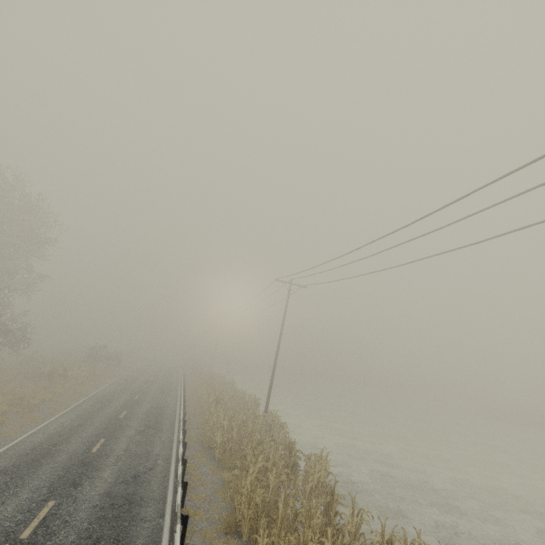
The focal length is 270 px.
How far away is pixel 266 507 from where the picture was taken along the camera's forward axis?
31.5ft

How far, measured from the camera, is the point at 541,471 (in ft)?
73.3

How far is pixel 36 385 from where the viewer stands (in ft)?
80.3

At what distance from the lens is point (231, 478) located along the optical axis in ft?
37.4

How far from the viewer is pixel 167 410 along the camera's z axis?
70.6 feet

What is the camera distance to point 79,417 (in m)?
17.1

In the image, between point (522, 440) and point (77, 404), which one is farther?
point (522, 440)

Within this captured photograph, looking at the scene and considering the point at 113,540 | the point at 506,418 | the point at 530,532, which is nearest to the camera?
the point at 113,540

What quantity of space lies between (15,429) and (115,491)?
944 cm

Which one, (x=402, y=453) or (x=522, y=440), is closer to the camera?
(x=402, y=453)

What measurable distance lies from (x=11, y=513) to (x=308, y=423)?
23.2 metres

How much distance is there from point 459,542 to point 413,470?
7.86 metres

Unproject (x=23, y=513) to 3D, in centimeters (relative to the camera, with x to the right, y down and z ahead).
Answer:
(-738, 716, 808)

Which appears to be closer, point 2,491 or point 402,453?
point 2,491

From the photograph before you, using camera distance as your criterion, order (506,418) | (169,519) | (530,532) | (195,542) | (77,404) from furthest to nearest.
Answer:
1. (506,418)
2. (77,404)
3. (530,532)
4. (169,519)
5. (195,542)

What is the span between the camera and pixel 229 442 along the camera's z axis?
14227mm

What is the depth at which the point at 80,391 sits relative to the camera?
2483 cm

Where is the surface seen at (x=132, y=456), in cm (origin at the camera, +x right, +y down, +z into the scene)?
(-656, 863, 1276)

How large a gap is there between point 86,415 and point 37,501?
10.1 meters
